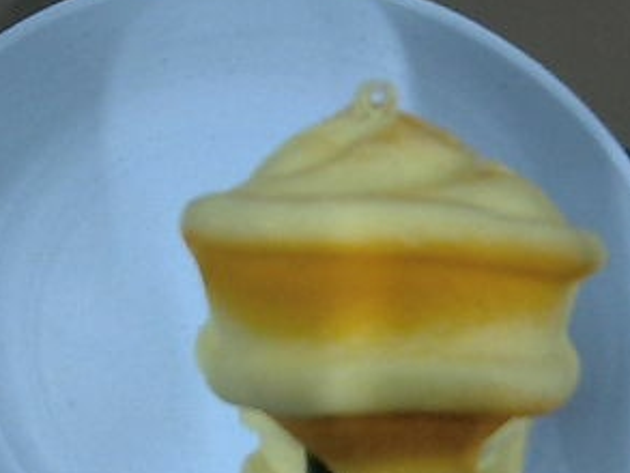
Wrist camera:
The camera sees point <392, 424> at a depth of 13.3 cm.
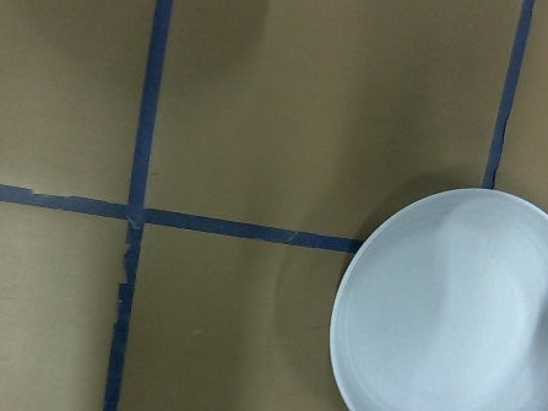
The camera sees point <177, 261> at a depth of 38.0 cm.
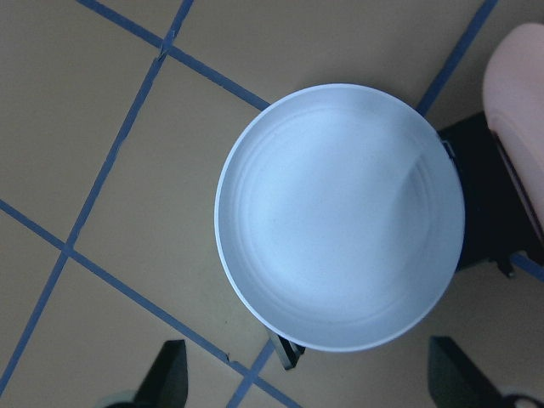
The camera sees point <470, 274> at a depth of 35.2 cm.
